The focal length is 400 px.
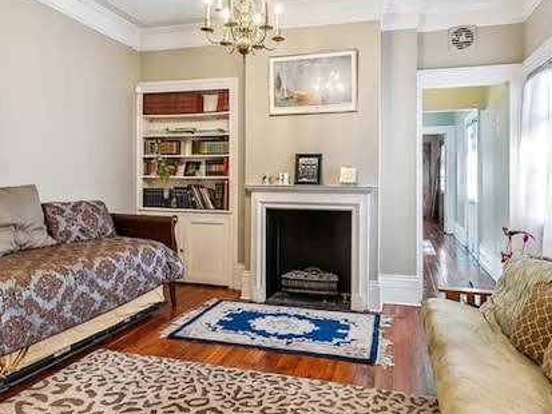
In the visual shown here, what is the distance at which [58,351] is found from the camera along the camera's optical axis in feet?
8.68

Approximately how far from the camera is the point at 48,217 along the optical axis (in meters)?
3.44

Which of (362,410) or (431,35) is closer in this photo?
(362,410)

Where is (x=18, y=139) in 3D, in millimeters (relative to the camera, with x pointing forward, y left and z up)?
(3381, 2141, 570)

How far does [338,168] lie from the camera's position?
3.86 metres

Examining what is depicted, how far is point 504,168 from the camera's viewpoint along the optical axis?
14.3 feet

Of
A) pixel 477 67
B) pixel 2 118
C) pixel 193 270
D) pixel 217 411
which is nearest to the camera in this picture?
pixel 217 411

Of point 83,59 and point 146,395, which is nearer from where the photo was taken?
point 146,395

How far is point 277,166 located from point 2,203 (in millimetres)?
2308

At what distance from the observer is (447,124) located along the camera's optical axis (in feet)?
28.2

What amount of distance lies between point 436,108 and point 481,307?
4.19m

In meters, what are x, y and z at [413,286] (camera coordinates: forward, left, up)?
(3.95, -1.35, -0.76)

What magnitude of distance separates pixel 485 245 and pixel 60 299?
16.6 ft

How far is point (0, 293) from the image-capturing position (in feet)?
7.19

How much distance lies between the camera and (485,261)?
5349mm

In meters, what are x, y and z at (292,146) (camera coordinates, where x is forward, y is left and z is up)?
(3.99, -0.16, 0.62)

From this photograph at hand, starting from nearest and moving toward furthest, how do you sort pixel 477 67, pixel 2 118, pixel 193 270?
pixel 2 118 < pixel 477 67 < pixel 193 270

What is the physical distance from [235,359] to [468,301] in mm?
1536

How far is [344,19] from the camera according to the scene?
12.3ft

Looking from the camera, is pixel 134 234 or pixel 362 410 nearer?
pixel 362 410

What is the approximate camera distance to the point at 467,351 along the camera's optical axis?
1721mm

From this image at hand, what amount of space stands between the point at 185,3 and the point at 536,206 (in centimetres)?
368

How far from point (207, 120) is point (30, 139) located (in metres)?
1.82
